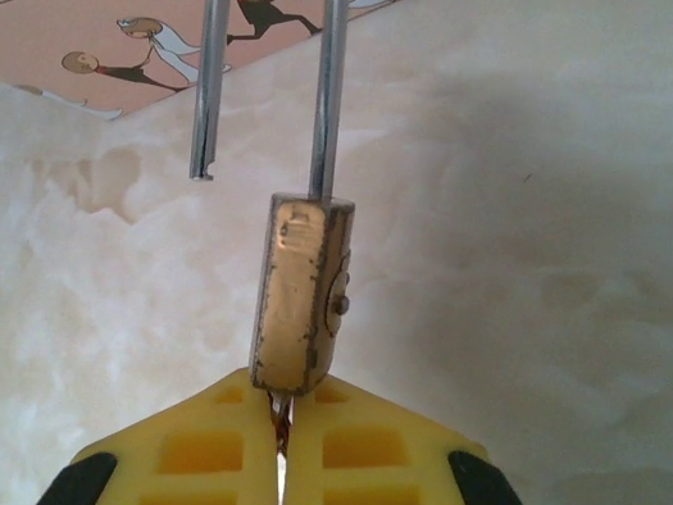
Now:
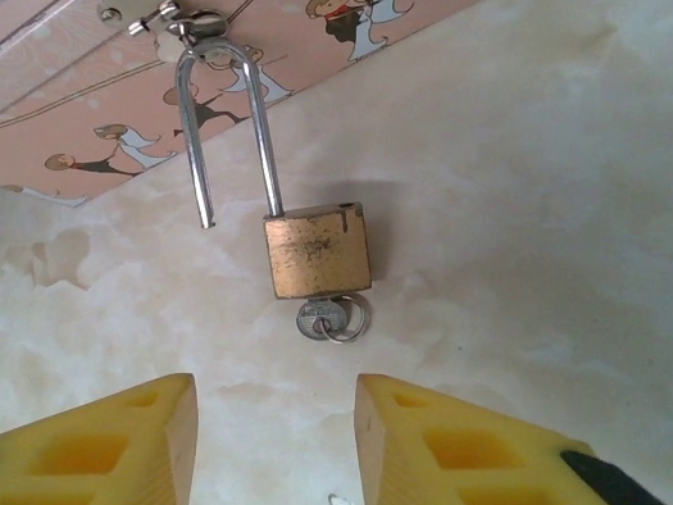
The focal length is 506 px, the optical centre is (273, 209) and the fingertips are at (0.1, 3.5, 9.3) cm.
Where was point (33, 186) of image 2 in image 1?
[54, 90]
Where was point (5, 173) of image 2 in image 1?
[17, 70]
